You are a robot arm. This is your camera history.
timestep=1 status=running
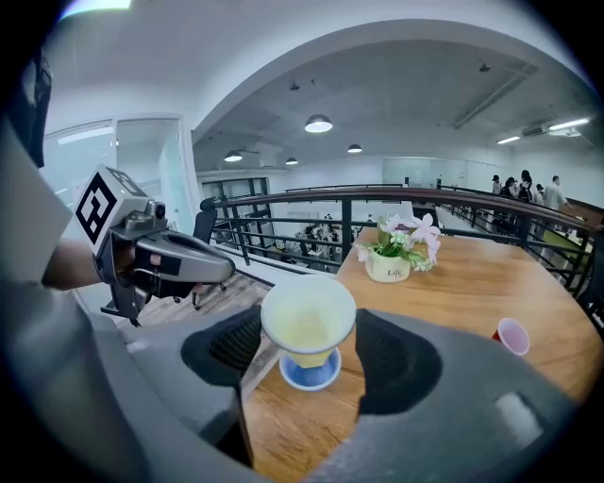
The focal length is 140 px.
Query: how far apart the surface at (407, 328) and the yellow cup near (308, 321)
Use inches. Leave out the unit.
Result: 2.4
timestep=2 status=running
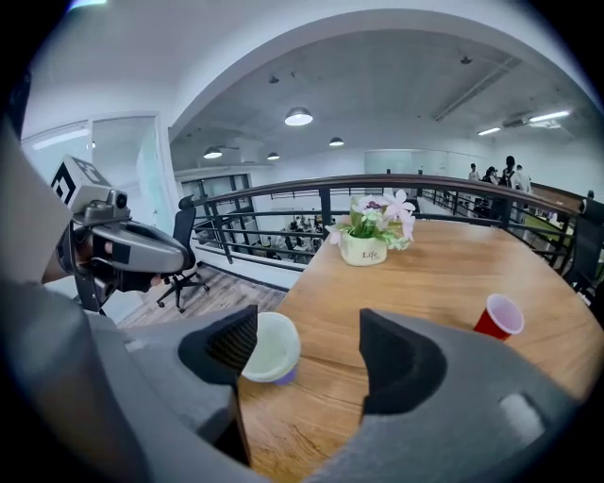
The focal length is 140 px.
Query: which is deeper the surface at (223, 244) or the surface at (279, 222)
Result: surface at (279, 222)
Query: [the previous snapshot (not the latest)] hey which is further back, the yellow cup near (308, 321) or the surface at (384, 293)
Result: surface at (384, 293)
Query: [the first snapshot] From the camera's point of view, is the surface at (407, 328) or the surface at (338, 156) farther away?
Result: surface at (338, 156)
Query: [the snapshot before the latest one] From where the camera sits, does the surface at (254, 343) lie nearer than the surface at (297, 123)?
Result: yes
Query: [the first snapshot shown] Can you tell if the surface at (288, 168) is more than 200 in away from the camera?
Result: yes
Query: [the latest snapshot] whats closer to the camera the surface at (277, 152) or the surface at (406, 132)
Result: surface at (406, 132)
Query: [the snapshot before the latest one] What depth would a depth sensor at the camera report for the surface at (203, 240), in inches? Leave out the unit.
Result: 57.4
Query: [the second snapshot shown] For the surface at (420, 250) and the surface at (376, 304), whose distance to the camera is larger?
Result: surface at (420, 250)
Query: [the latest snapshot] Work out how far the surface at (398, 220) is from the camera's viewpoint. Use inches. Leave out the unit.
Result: 11.3
